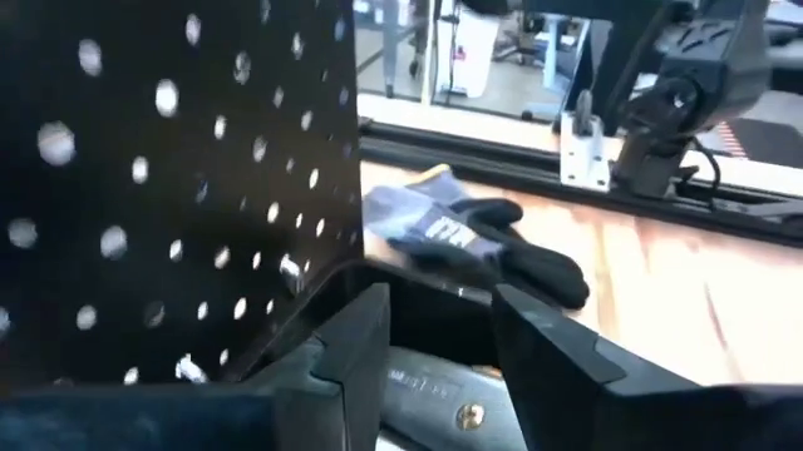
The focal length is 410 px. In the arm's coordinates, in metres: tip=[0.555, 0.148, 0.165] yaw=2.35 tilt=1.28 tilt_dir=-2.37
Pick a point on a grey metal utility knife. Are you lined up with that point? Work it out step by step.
Grey metal utility knife: at (447, 406)
Going straight down, the gripper lands at: (427, 412)
Gap right in the picture ≈ 0.007 m
Gap up in the picture ≈ 0.001 m
Picture right, in the arm's axes = (cos(yaw), sin(yaw)) = (cos(2.35), sin(2.35)) = (-0.703, 0.711)
Picture up, in the arm's axes = (-sin(yaw), cos(yaw)) = (-0.711, -0.703)
Move = gap right * picture right + gap up * picture up = 0.007 * (-0.703, 0.711) + 0.001 * (-0.711, -0.703) = (-0.006, 0.004) m
Target = tip + move = (0.555, 0.148) + (-0.006, 0.004) = (0.549, 0.152) m
Distance to move = sqrt((-0.006)^2 + 0.004^2) = 0.007 m
Lined up (within 0.02 m)? 0.007 < 0.02, so yes
